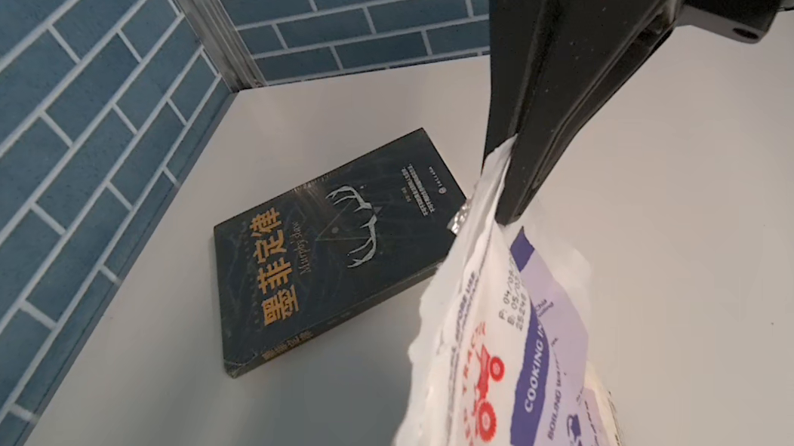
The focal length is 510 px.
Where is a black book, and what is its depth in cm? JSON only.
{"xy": [349, 237], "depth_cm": 40.7}
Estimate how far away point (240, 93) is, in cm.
64.0
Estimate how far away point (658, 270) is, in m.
0.338
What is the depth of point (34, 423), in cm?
38.5
